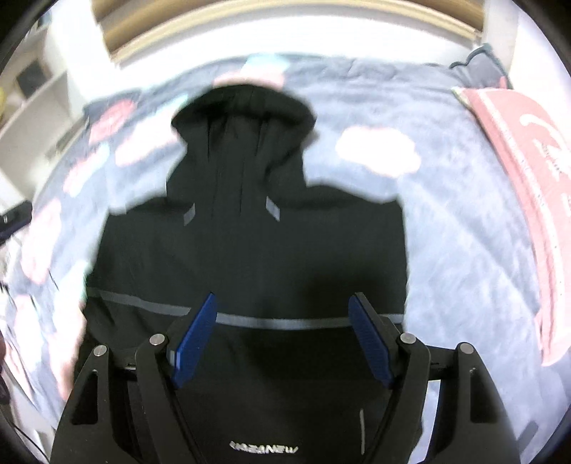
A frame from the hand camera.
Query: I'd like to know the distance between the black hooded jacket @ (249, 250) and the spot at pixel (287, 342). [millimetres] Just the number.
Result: 114
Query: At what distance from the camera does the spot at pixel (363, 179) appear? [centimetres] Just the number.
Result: 31.3
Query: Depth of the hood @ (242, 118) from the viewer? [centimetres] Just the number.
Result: 36.9
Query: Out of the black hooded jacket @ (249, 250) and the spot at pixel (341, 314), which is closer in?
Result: spot at pixel (341, 314)
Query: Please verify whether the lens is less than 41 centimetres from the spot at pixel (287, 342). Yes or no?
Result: Yes.
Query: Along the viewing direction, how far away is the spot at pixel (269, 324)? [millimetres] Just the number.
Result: 215
